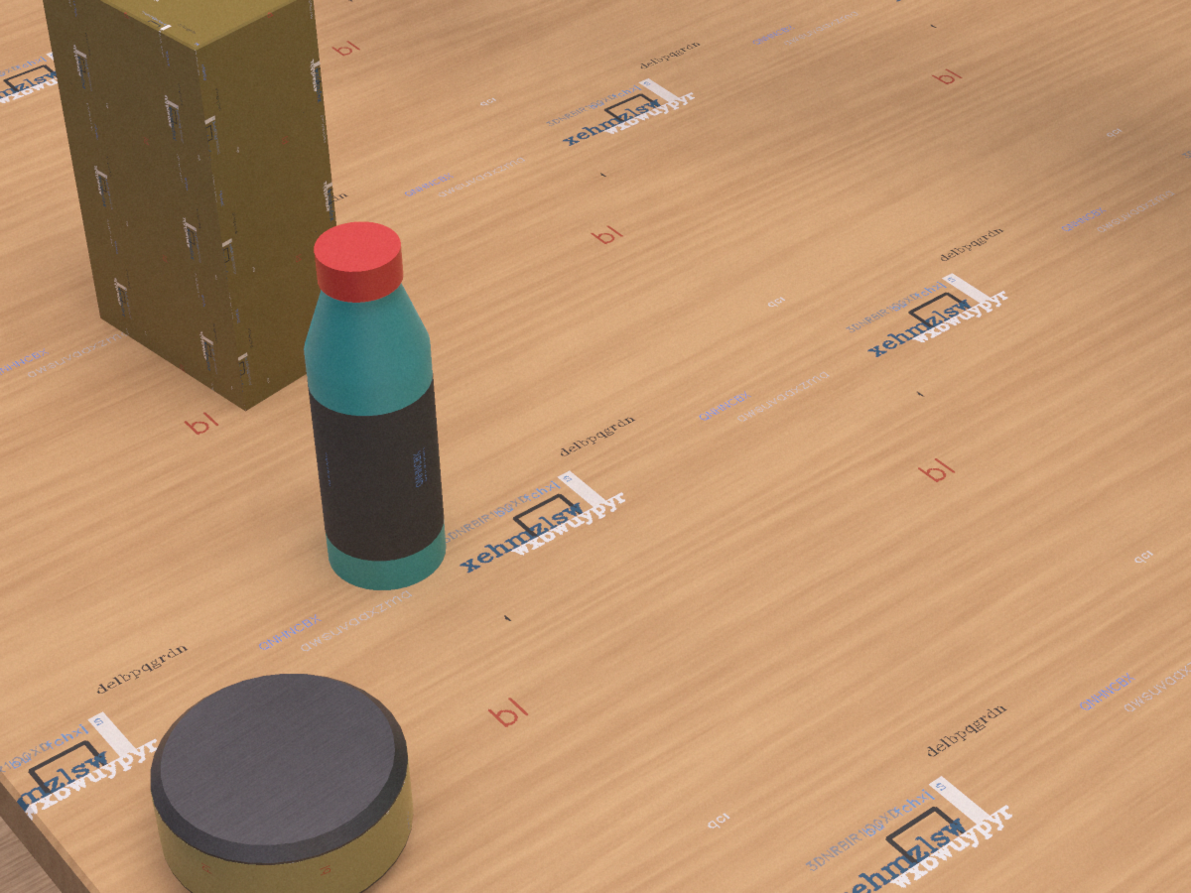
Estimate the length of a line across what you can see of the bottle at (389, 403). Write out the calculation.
True span ≈ 4.4 cm
Edge pixels: (310, 412), (434, 399)
Span in the image = √((434 − 310)² + (412 − 399)²) = 125 px
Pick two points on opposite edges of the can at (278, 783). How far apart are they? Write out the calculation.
True span ≈ 8.5 cm
Edge pixels: (150, 783), (410, 783)
Span in the image = 410 − 150 = 260 px
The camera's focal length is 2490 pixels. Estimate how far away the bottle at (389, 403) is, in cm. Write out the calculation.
Distance = focal length × true span ÷ span in the image = 2490 × 4.4 ÷ 125 = 87.6 cm
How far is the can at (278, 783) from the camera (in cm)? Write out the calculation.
Distance = focal length × true span ÷ span in the image = 2490 × 8.5 ÷ 260 = 81.4 cm
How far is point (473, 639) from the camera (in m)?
0.91
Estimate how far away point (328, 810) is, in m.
0.80
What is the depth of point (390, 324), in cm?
86.4
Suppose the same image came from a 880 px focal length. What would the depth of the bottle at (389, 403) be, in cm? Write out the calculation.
Distance = focal length × true span ÷ span in the image = 880 × 4.4 ÷ 125 = 31.0 cm
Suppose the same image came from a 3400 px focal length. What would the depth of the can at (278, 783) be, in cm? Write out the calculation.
Distance = focal length × true span ÷ span in the image = 3400 × 8.5 ÷ 260 = 111.2 cm
